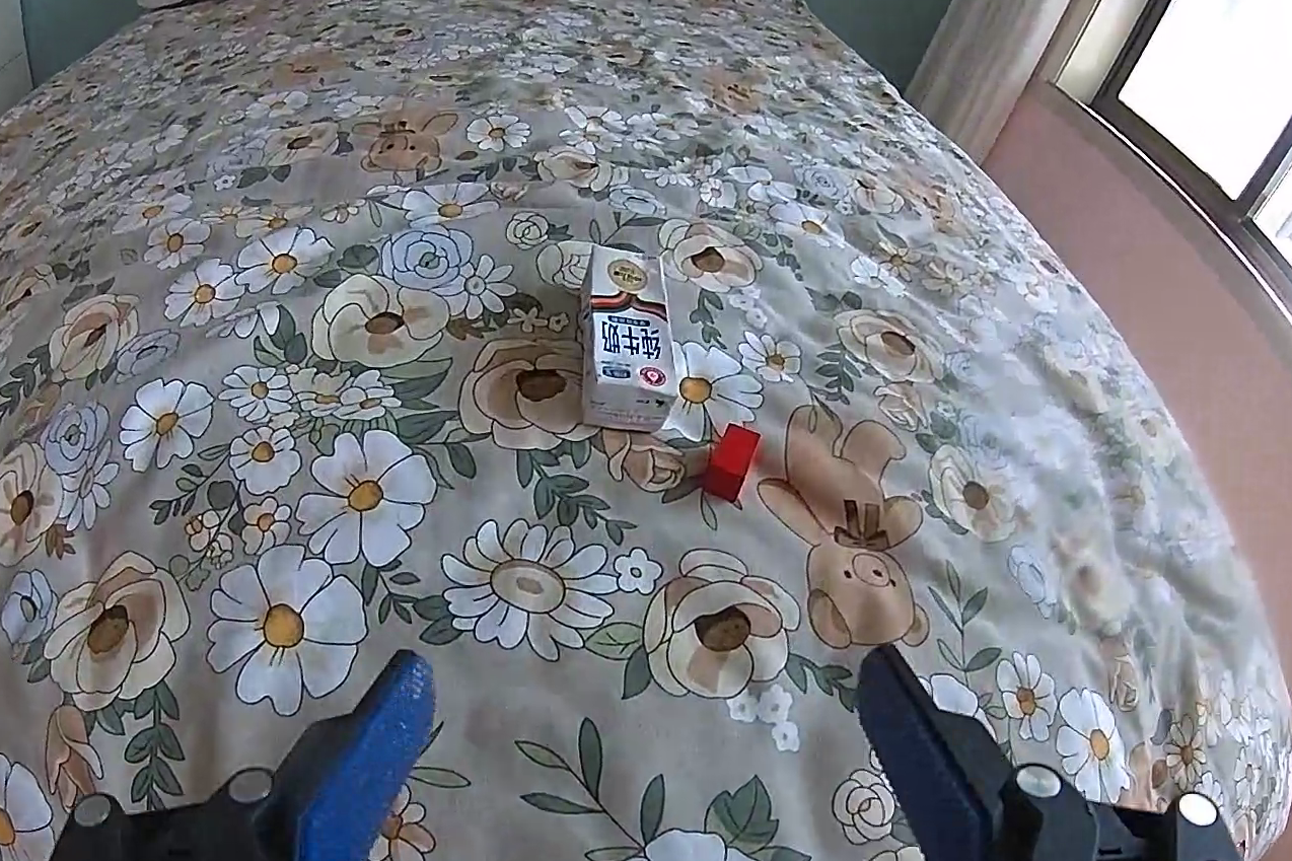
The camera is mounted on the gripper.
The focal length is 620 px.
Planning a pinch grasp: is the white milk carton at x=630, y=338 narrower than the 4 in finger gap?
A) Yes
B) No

A

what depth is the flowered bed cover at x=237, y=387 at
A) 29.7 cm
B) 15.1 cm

A

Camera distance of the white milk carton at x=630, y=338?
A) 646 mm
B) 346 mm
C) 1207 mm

B

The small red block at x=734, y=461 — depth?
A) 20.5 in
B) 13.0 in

B

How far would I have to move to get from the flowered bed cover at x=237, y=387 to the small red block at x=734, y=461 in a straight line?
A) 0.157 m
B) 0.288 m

B

